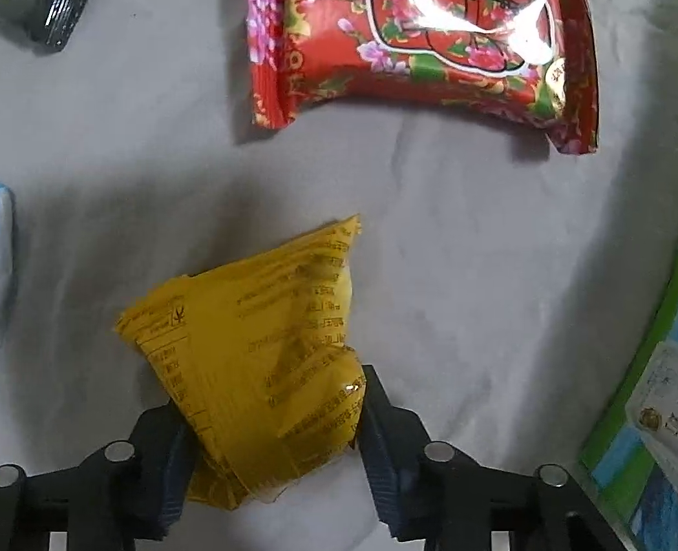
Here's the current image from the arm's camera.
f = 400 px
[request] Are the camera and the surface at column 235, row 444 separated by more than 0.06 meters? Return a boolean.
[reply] true
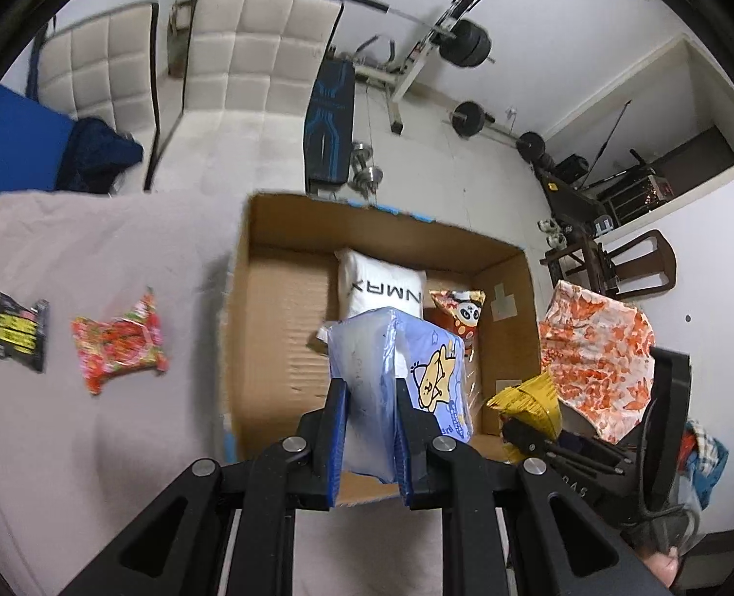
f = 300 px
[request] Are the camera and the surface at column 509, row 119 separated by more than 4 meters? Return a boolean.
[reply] false
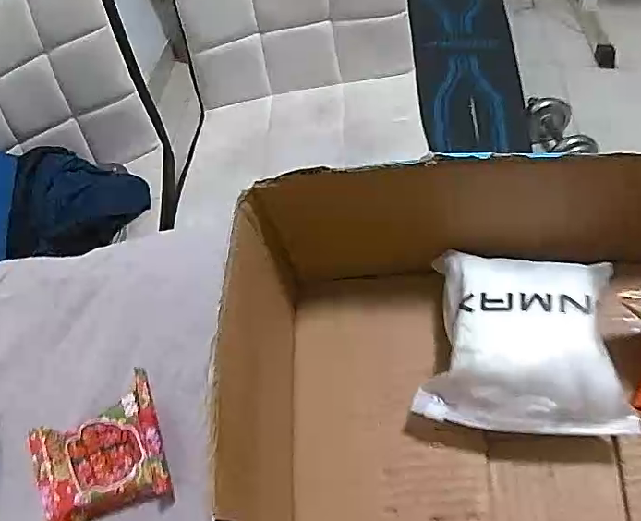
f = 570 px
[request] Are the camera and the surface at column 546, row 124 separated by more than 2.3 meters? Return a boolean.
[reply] false
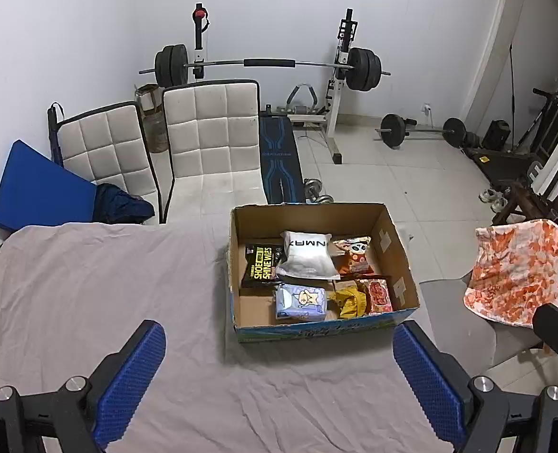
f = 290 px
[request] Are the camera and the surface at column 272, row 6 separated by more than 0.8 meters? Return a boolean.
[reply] true
